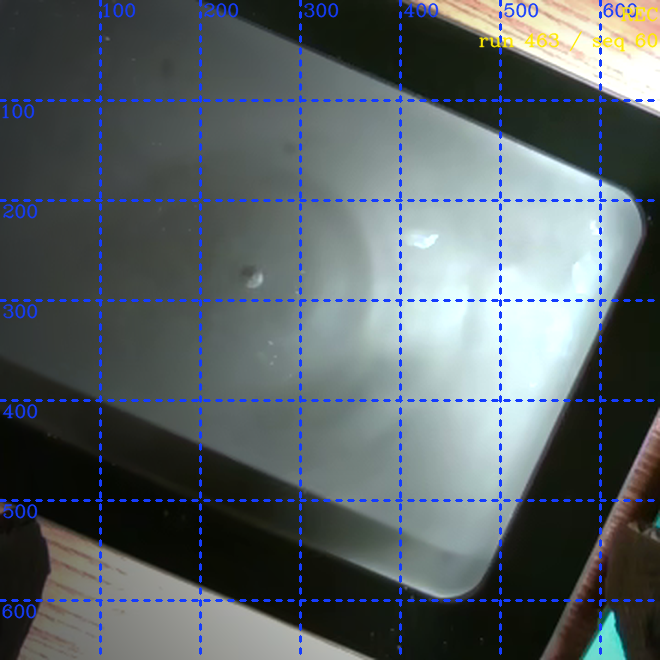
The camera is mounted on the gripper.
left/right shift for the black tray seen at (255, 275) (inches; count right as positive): -1.0
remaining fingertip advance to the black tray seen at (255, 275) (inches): 5.4
